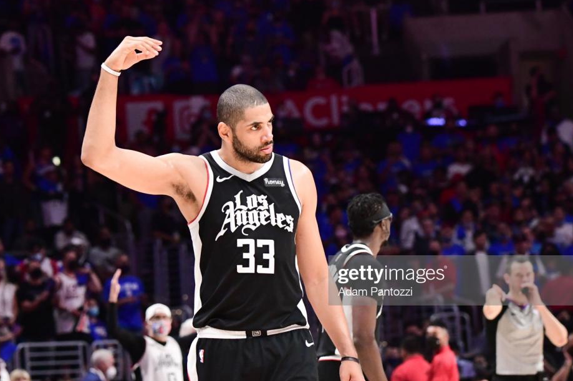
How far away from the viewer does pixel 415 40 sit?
23820mm

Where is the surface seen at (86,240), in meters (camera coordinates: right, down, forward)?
(-2.71, 0.68, 17.18)

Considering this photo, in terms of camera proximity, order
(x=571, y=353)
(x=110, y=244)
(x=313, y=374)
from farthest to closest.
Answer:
(x=110, y=244) > (x=571, y=353) > (x=313, y=374)

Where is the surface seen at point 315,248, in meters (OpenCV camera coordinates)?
(0.14, 0.27, 5.93)

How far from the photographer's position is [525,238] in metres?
17.3

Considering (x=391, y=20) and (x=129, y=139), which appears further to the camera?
(x=391, y=20)

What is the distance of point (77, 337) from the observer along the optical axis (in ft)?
49.7

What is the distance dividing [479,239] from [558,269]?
4.45ft

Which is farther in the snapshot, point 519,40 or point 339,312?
point 519,40

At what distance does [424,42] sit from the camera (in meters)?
23.8

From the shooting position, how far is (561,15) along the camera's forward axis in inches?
950

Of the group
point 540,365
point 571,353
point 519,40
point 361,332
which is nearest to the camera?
point 361,332

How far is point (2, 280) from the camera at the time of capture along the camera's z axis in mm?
14753

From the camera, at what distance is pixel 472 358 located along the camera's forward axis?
49.1ft

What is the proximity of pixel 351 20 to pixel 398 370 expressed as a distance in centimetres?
1292

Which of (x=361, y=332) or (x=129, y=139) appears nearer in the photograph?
(x=361, y=332)

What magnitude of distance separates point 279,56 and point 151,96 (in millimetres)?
2561

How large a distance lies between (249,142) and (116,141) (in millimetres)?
14176

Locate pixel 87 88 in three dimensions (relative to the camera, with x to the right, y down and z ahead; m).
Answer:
(-3.26, -1.67, 20.78)

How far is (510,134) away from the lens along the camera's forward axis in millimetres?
21288

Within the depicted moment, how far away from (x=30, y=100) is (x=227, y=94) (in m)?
15.5

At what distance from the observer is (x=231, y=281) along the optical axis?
224 inches

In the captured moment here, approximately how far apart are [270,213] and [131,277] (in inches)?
400
